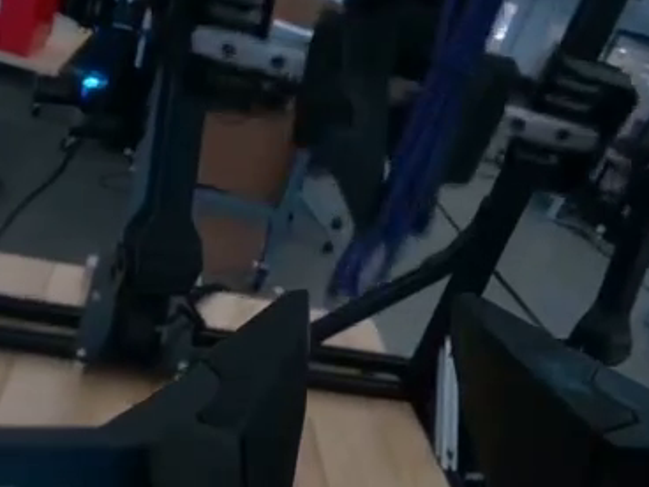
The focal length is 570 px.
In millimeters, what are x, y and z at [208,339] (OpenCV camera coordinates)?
(-143, 119, 718)

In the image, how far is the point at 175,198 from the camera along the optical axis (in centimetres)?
57.3

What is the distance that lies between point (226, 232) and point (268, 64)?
2.347 m

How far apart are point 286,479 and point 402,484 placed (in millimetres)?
603

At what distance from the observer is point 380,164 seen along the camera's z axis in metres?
0.182

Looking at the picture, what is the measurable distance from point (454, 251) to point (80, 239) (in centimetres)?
232.5

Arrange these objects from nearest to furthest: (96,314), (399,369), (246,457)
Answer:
(246,457) → (96,314) → (399,369)

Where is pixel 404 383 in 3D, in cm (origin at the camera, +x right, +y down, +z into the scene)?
(11.0, 19.1, 78.6)

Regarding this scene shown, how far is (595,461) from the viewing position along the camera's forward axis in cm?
6.1

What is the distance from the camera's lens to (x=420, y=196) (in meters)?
0.169

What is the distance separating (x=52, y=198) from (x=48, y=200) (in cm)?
3.3

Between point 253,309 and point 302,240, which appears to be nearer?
point 253,309

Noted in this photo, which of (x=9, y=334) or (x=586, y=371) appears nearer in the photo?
(x=586, y=371)

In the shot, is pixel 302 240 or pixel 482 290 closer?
pixel 482 290

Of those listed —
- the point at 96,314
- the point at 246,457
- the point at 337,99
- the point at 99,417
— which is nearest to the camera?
the point at 246,457

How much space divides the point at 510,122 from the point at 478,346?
17.6 cm

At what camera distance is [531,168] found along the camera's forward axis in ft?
0.834

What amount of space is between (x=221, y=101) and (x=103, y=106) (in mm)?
3540

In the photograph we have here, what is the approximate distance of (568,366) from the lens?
7.5 centimetres

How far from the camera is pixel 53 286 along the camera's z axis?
0.725 metres

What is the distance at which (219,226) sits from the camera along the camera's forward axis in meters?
2.528

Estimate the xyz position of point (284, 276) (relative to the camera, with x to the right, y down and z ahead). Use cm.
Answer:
(-19.1, 15.5, 278.5)

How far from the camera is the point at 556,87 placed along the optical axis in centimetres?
23.8
